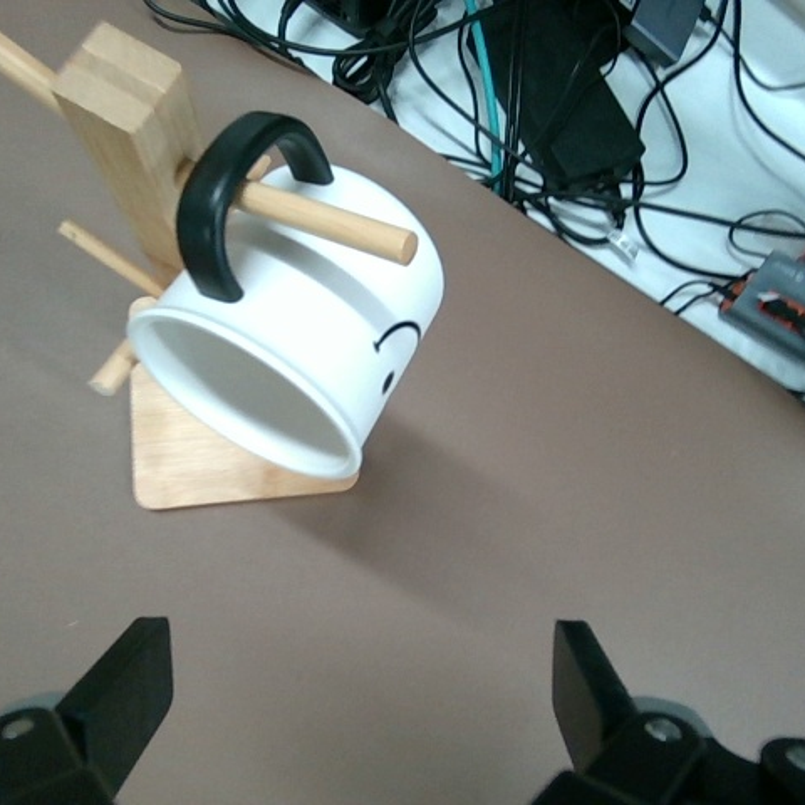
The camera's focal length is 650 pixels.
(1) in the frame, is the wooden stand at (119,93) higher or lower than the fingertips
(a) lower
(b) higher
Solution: b
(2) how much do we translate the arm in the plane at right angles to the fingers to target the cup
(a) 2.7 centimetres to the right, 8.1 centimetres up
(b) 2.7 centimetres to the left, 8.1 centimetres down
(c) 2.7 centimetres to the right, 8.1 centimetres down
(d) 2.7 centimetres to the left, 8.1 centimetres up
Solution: d
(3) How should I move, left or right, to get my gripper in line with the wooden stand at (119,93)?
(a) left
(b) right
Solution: a
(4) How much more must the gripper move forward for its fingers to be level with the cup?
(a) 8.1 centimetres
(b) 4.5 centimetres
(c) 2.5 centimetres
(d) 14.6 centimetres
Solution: b
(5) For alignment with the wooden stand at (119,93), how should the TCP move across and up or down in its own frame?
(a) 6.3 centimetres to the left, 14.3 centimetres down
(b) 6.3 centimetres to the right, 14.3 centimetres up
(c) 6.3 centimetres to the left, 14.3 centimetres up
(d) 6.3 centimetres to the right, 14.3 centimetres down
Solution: c
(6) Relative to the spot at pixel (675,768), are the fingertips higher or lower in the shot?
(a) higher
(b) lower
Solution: a
